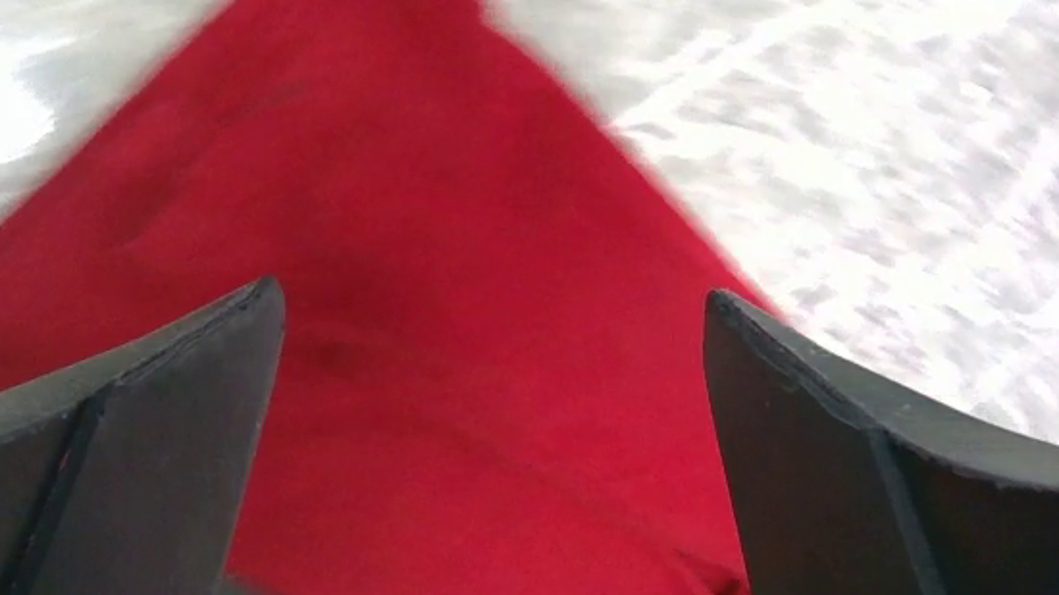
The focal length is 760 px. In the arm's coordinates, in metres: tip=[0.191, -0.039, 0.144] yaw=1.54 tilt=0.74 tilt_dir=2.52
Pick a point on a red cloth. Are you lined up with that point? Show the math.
Red cloth: at (488, 488)
Going straight down, the gripper lands at: (334, 168)
Error right in the image ~ 0.060 m
Error up in the image ~ -0.151 m
Image right, in the arm's axes = (cos(yaw), sin(yaw)) = (cos(1.54), sin(1.54)) = (0.031, 1.000)
Image up, in the arm's axes = (-sin(yaw), cos(yaw)) = (-1.000, 0.031)
Move = error right * image right + error up * image up = 0.060 * (0.031, 1.000) + (-0.151) * (-1.000, 0.031) = (0.153, 0.055) m
Goal = tip + move = (0.191, -0.039) + (0.153, 0.055) = (0.344, 0.016) m
Distance to move = sqrt(0.153**2 + 0.055**2) = 0.163 m
Lined up (within 0.02 m)? 0.163 >= 0.02, so no
